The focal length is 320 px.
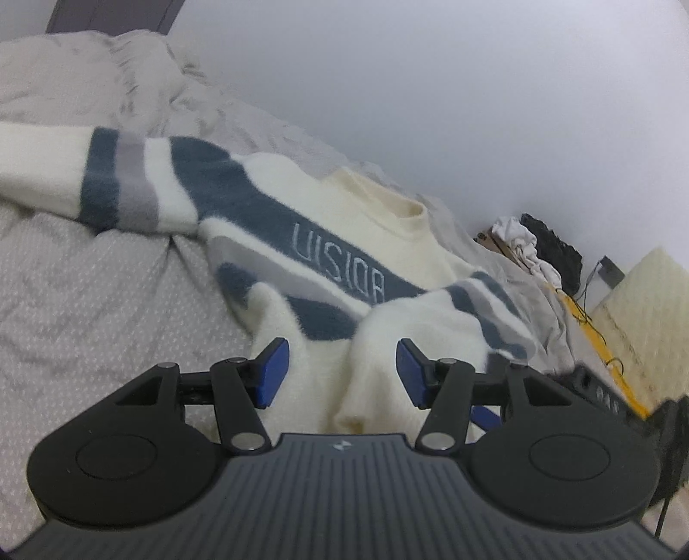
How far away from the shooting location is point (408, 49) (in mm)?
866

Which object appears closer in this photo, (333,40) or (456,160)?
(333,40)

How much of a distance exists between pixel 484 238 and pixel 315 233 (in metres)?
1.059

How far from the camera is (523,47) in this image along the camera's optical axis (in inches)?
31.26

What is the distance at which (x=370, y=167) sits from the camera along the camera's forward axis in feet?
2.402

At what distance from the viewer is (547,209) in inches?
46.11

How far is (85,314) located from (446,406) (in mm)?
222

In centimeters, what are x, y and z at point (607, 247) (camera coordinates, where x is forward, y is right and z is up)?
(108.8, 119.7, 12.5)

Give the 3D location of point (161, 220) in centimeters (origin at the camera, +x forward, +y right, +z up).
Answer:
(23.6, -15.2, 4.5)

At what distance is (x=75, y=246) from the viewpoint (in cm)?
19.1

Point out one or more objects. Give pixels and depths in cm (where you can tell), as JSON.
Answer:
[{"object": "grey bed cover", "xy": [108, 293], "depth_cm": 18.6}, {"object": "fluffy cream sweater", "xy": [345, 216], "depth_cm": 44.1}, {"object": "crumpled grey duvet", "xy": [86, 78]}]

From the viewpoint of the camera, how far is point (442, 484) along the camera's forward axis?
0.047m

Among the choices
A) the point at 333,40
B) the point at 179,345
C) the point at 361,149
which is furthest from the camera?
the point at 361,149

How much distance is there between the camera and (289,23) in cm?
82.3

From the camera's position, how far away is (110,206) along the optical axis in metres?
0.208

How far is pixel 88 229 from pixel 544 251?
4.599ft

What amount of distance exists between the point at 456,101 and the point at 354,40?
1.330 feet

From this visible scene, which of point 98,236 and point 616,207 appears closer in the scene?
point 98,236
